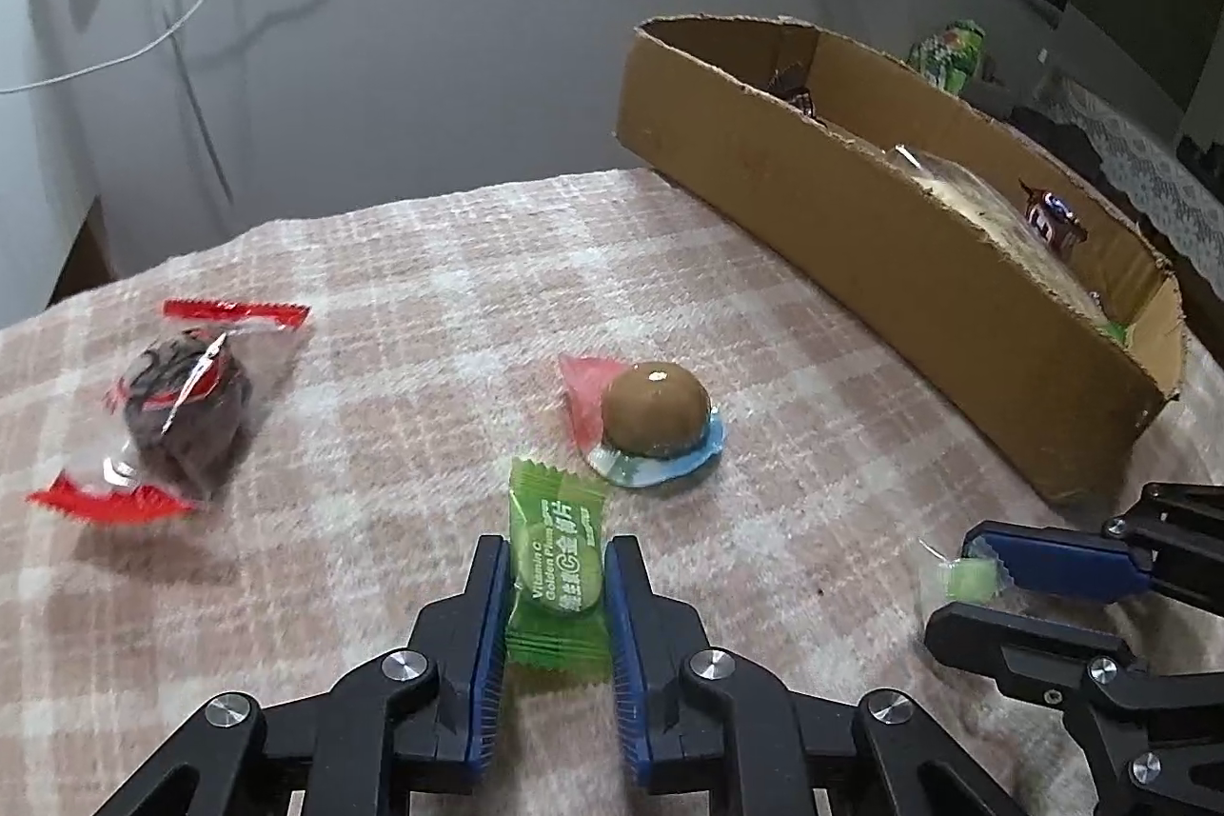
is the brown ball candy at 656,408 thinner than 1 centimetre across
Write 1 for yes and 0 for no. 0
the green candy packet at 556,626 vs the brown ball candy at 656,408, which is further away brown ball candy
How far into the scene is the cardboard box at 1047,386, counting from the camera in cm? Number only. 13.2
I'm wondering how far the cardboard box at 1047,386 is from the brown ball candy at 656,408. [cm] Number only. 12.5
